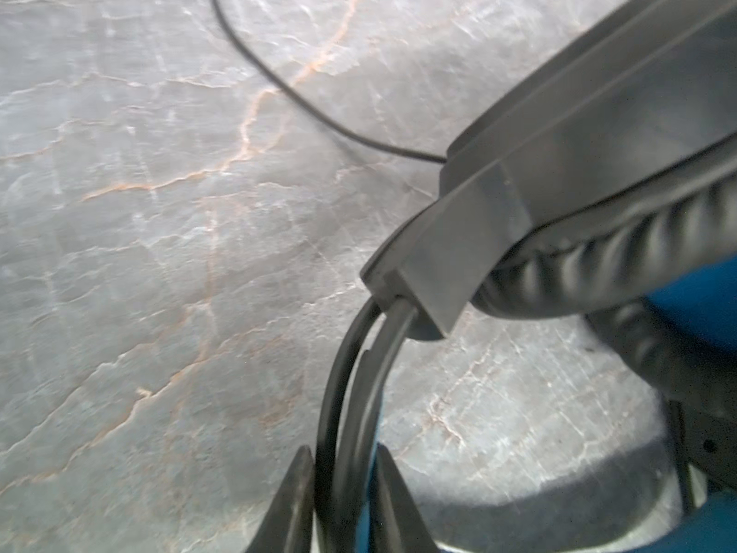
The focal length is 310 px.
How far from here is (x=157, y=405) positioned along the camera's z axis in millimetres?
122

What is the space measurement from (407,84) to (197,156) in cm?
12.4

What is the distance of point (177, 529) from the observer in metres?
0.11

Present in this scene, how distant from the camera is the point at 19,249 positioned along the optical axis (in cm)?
12.9

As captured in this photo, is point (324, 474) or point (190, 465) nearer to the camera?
point (324, 474)

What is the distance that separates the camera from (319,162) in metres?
0.16

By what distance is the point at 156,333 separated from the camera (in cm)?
12.9

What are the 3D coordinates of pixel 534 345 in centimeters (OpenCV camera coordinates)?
(7.8, 3.1, 15.4)

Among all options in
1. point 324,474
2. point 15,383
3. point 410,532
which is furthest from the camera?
point 15,383

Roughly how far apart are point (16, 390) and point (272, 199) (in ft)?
0.43

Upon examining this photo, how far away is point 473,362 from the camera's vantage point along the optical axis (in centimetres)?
14.8

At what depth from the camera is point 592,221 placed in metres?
0.07

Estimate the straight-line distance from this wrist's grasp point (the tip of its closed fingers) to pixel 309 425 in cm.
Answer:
4.1

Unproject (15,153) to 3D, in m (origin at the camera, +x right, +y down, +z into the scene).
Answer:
(-0.175, -0.057, 0.139)

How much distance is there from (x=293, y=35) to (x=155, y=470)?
0.22 metres

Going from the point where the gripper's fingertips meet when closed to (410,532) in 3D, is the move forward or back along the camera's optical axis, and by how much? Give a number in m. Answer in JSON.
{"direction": "back", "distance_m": 0.038}

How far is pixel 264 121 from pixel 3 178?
0.418 feet

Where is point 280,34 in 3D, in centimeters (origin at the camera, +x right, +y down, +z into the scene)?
(-5.3, -13.4, 18.1)

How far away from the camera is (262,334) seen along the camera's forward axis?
0.14 m

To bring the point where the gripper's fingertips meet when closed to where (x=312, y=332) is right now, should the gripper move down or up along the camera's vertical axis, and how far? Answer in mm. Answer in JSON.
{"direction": "up", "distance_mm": 28}

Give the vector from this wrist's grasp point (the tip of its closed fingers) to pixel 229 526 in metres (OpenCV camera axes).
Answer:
(-0.046, 0.040, 0.023)

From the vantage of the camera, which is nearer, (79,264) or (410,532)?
(410,532)

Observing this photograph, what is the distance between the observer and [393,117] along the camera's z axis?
6.96 inches

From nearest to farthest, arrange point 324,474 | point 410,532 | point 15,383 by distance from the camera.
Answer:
point 410,532, point 324,474, point 15,383

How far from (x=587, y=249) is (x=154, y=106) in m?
0.20

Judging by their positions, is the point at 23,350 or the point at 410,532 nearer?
the point at 410,532

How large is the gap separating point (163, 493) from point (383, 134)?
0.613ft
